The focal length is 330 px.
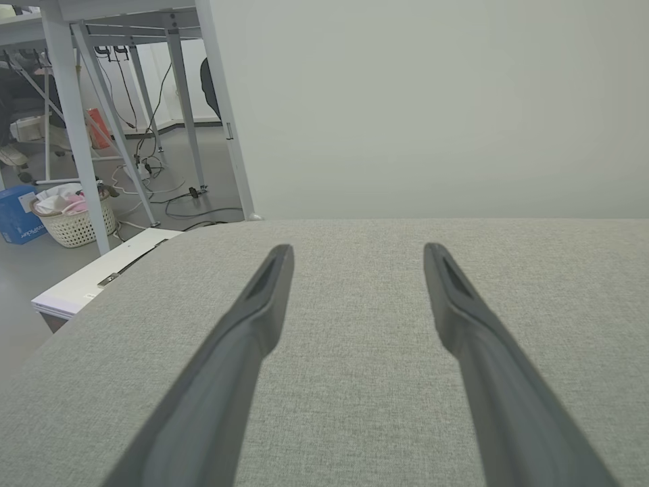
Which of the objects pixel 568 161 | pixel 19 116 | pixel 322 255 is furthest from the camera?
pixel 19 116

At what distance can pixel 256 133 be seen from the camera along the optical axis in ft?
2.279

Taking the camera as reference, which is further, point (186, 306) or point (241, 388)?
point (186, 306)

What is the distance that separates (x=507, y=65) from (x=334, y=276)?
0.479 metres

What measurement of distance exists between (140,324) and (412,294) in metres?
0.267

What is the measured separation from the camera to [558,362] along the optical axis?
9.14 inches

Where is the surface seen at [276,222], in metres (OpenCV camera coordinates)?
(-0.071, -0.034, 0.512)

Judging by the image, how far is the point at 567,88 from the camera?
51.6cm

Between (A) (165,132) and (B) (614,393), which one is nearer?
(B) (614,393)

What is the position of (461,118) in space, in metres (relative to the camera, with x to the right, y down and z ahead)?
(0.253, -0.232, 0.582)

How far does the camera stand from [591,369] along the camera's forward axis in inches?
8.79

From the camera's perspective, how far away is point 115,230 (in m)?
1.431

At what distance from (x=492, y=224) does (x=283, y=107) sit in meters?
0.451

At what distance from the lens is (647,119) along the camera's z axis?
20.02 inches

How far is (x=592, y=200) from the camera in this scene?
60.3 cm

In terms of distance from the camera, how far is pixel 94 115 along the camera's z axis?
2662 millimetres

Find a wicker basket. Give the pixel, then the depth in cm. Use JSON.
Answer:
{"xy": [75, 220], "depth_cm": 129.2}

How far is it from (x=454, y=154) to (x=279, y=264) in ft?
2.020
